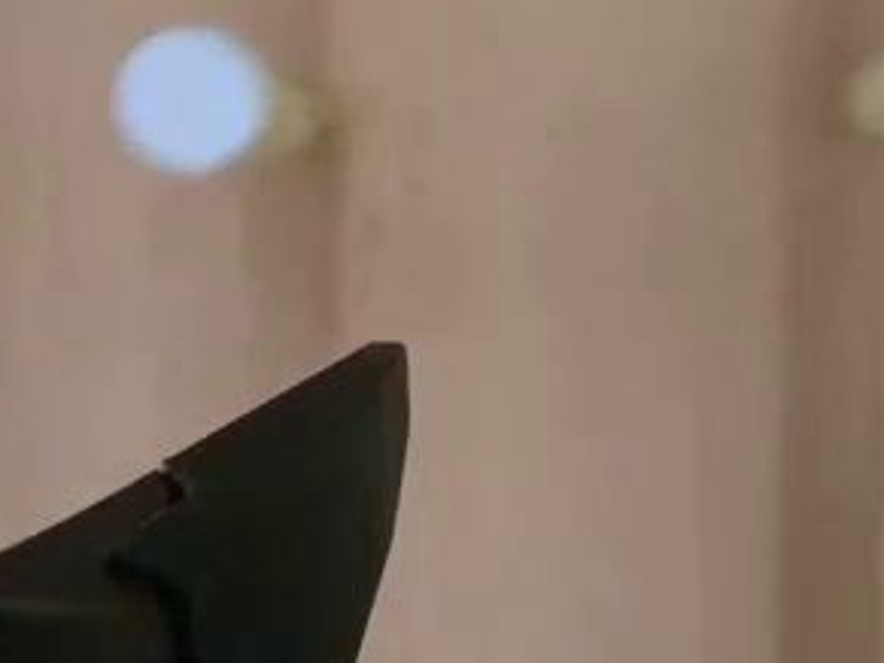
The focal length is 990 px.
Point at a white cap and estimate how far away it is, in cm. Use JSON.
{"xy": [192, 83], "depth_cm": 18.3}
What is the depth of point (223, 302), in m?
0.246
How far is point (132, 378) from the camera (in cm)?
24.6
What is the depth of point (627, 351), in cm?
25.0
